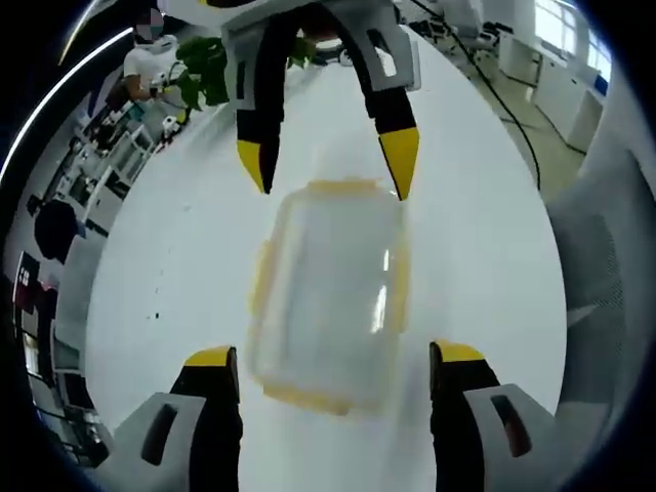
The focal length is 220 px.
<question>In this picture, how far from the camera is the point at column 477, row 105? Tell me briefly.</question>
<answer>Around 304 mm.</answer>
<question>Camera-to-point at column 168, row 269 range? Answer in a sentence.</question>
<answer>It's about 296 mm away.</answer>
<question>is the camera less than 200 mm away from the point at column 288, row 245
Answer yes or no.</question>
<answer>No</answer>
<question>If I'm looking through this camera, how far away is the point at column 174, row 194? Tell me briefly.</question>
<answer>393 mm from the camera.</answer>
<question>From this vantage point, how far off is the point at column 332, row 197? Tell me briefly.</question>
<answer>Roughly 271 mm.</answer>
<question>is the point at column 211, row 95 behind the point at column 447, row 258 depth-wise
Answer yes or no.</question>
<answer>Yes</answer>
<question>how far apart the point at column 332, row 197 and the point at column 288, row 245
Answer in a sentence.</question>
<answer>I'd say 82 mm.</answer>
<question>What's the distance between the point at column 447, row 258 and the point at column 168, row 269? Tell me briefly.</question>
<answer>Just about 414 mm.</answer>
